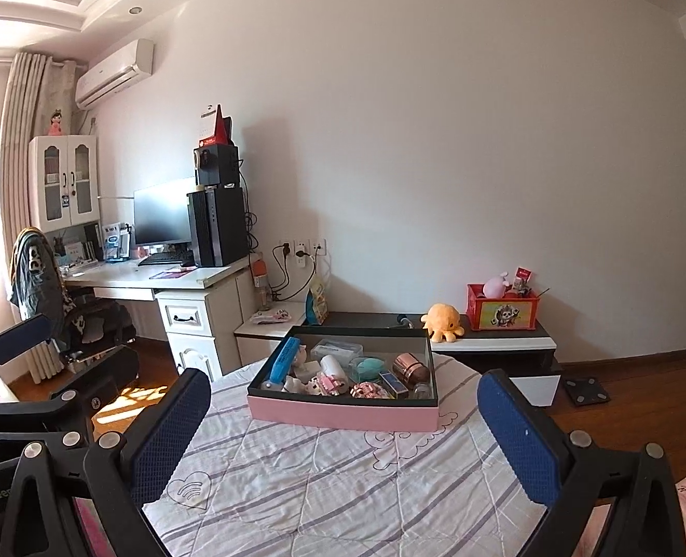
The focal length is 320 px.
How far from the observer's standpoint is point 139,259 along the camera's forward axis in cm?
182.7

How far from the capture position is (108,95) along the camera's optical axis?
165.9 cm

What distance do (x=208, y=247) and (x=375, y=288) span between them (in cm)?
85.5

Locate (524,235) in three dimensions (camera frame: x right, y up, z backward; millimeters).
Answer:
(917, 218, -1420)

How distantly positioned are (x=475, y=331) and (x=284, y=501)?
1254 millimetres

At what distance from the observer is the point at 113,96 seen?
168.9 cm

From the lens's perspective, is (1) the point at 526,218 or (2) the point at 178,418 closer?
(2) the point at 178,418

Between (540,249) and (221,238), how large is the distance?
1580 mm

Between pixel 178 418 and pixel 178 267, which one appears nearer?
pixel 178 418

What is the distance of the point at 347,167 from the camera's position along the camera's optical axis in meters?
1.526

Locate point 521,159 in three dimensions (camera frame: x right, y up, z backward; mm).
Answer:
(887, 591, -1333)

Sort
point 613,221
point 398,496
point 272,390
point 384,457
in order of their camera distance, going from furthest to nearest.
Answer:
point 613,221
point 272,390
point 384,457
point 398,496

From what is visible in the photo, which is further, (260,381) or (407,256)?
(407,256)

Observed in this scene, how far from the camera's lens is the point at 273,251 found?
169.2 cm

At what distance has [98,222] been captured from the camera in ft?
6.439

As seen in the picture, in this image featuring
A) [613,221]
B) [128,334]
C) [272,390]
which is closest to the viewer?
[272,390]

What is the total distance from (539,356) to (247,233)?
63.15 inches

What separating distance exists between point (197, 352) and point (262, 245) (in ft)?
2.248

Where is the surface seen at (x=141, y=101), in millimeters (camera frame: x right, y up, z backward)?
(-1408, 1242, -1656)

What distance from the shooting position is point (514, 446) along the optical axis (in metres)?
0.080

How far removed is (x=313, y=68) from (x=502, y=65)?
993 millimetres

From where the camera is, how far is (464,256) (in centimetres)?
151.4

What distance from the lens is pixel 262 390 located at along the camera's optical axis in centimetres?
44.3
